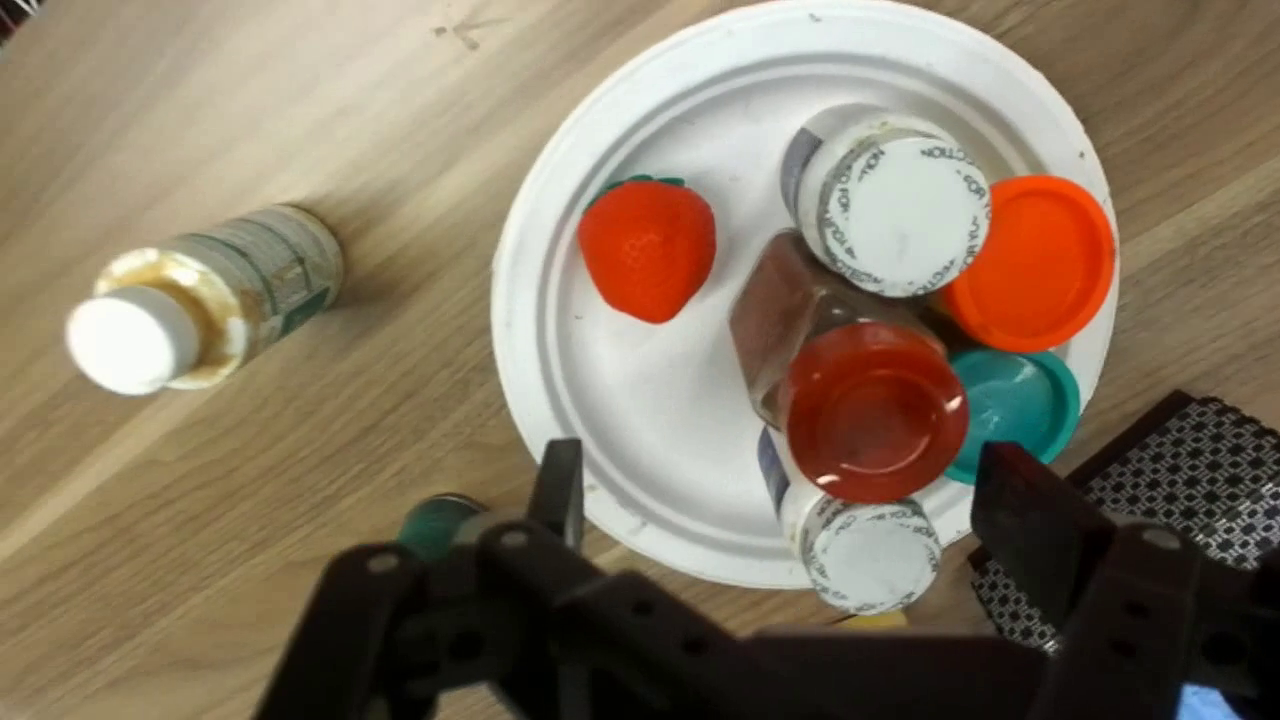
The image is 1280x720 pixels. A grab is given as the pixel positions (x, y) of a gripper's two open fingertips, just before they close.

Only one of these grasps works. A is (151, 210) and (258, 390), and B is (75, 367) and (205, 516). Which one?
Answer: A

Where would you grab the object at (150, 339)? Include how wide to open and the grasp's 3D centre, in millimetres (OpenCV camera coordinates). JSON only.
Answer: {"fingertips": [[126, 207], [267, 396]], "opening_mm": 63, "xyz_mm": [-128, -17, 212]}

